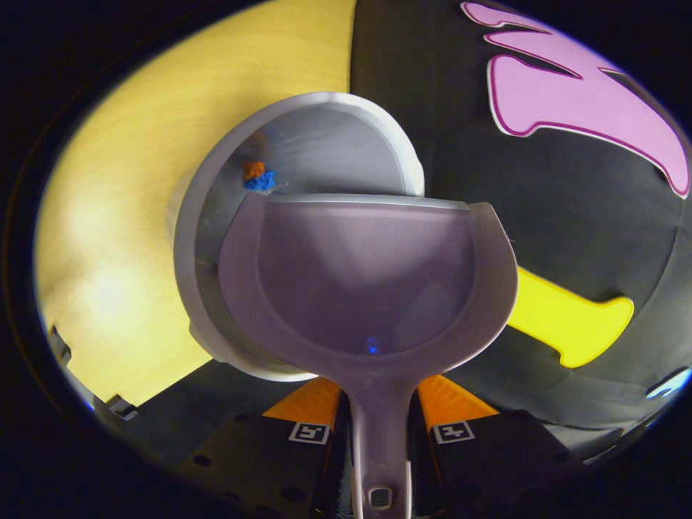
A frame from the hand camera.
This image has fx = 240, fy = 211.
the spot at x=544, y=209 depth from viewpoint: 21 centimeters.
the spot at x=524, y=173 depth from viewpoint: 22 centimeters.
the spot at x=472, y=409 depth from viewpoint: 7 centimeters.
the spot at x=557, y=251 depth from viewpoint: 21 centimeters.
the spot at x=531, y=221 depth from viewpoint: 24 centimeters.
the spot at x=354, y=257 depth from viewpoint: 17 centimeters.
